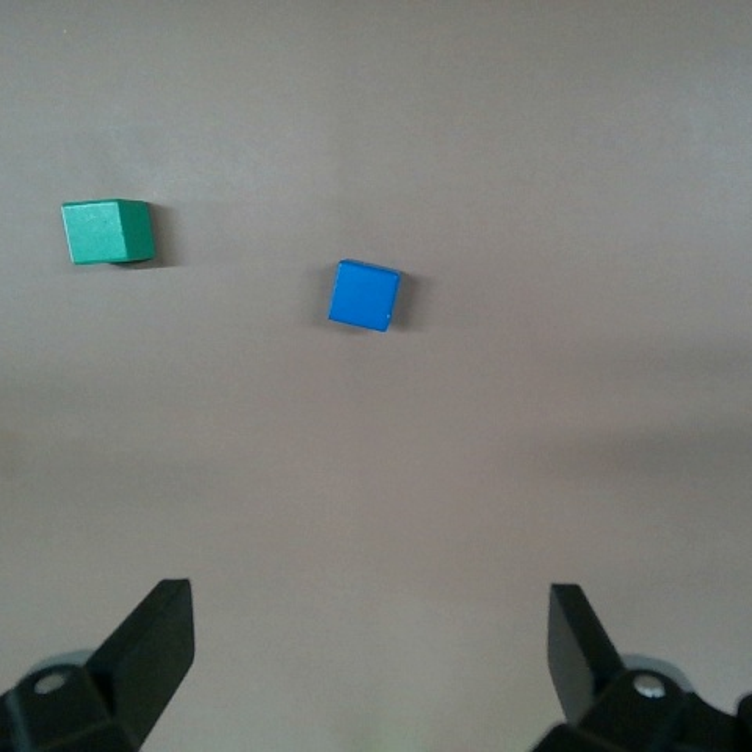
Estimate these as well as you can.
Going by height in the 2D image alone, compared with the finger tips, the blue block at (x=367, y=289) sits higher.
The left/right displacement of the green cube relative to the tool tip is 24 cm left.
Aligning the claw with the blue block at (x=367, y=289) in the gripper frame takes 3 cm left and 9 cm up.
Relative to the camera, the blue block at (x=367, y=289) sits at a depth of 49 cm.
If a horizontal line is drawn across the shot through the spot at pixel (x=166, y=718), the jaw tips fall above it.
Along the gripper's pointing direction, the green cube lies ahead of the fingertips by 35 cm.
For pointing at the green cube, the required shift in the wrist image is up.
